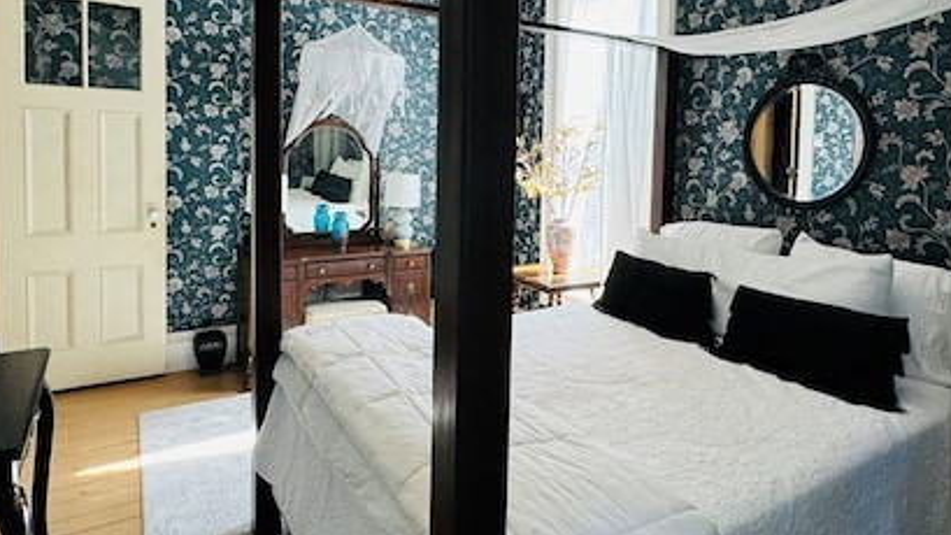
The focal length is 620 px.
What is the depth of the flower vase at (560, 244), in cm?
360.9
